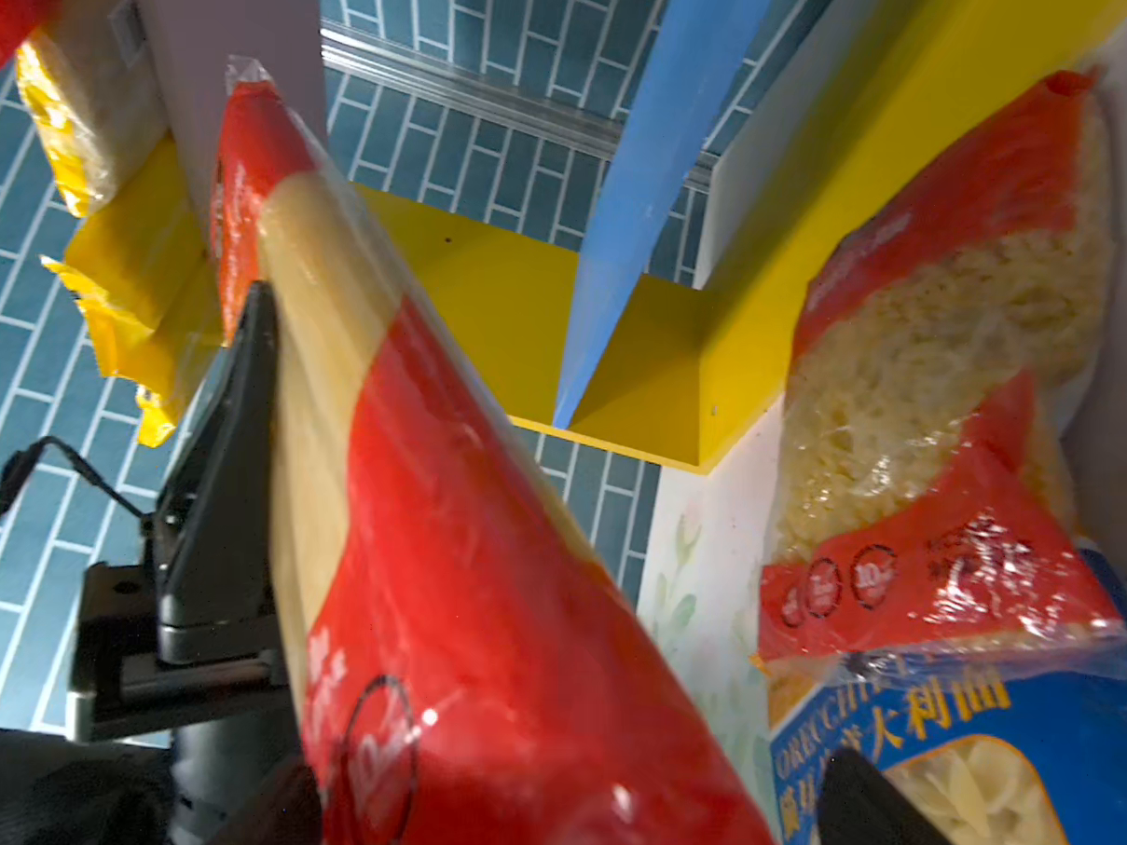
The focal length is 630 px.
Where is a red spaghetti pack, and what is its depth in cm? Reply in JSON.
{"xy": [926, 567], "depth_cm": 20.8}
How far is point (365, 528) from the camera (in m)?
0.092
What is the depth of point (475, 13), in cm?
67.9
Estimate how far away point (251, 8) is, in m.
0.384
